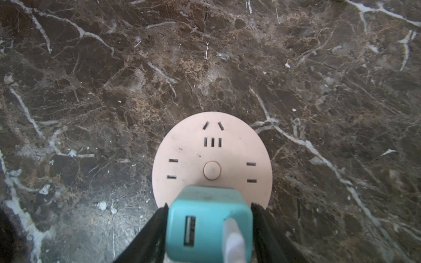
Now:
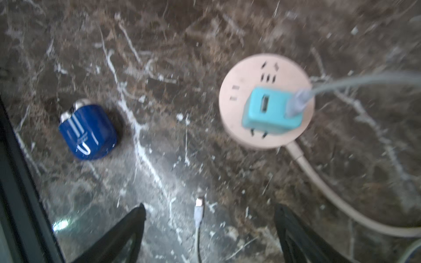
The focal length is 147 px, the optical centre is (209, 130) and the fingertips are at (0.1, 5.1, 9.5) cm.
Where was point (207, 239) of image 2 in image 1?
out of view
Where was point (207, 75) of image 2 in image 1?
[136, 139]
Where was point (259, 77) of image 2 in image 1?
[201, 142]
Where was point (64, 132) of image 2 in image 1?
out of view
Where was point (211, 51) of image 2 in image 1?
[138, 108]
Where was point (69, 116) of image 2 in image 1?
out of view
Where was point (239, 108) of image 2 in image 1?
[179, 190]
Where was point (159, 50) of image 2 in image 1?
[68, 115]
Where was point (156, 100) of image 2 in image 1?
[66, 188]
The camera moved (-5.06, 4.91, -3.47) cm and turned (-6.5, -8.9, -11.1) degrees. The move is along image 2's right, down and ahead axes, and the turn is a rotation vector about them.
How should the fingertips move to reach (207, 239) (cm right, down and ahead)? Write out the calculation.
In image 1: out of view, so can't triangulate
Depth: about 16.9 cm
Right of the camera: about -0.2 cm
Down from the camera: about 11.7 cm
Offset = (right, down, depth) - fingertips = (-0.2, 11.7, 16.9) - (0.1, 5.1, 9.5) = (-0.3, 6.6, 7.4) cm
Between the fingers? no
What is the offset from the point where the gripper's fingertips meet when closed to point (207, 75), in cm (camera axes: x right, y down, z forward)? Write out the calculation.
In image 1: (136, 139)
Lens distortion: small
Corrected for the turn = (136, 139) rotated by (6.5, 8.9, 11.1) degrees = (163, 111)
Shift in x = 163 - 207 = -44 px
Pixels from centre = 163 - 209 = -46 px
Depth = (focal length * move right - pixels from centre * move ahead) / shift = (147 * (-5.06) - (-46) * (-3.47)) / (-44) = (-743.82 - 159.62) / (-44) = -903.44 / (-44) = 20.5 cm
Right of the camera: about -0.3 cm
Down from the camera: about -7.2 cm
Offset = (right, down, depth) - fingertips = (-0.3, -7.2, 20.5) - (0.1, 5.1, 9.5) = (-0.4, -12.3, 11.0) cm
Between the fingers? no
